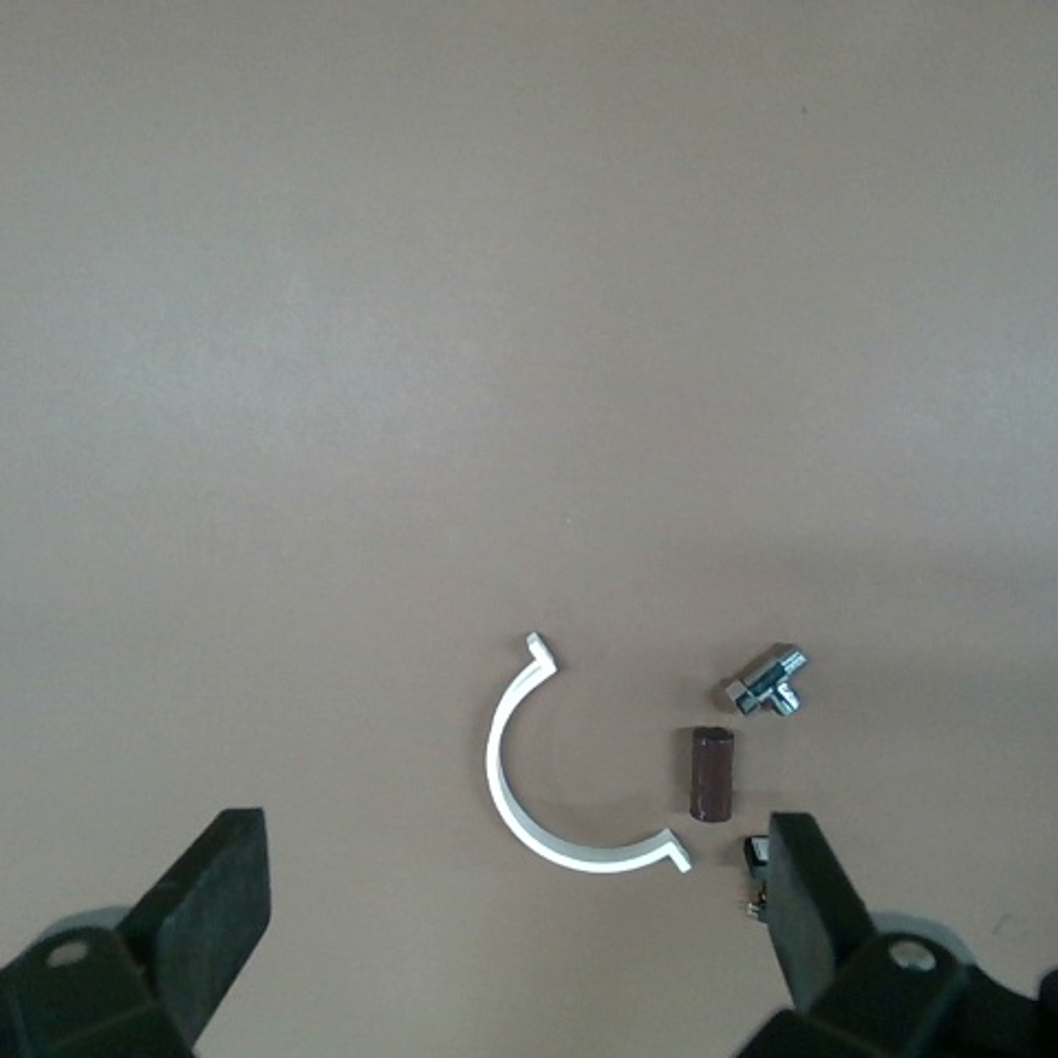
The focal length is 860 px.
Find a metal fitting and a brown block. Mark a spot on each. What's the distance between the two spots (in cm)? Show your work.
Metal fitting: pixel (770, 682), depth ≈ 59.4 cm
Brown block: pixel (708, 770), depth ≈ 60.2 cm
Difference in the image plane ≈ 7.6 cm
Depth difference = 60.2 − 59.4 = 0.8 cm
Straight-line distance = √(difference in the image plane² + depth difference²) = √(7.6² + 0.8²) = 7.6 cm
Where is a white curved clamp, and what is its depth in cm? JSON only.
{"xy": [508, 807], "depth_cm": 60.3}
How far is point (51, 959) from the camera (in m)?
0.111
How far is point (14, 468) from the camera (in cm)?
59.5
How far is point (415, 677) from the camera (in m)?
0.612
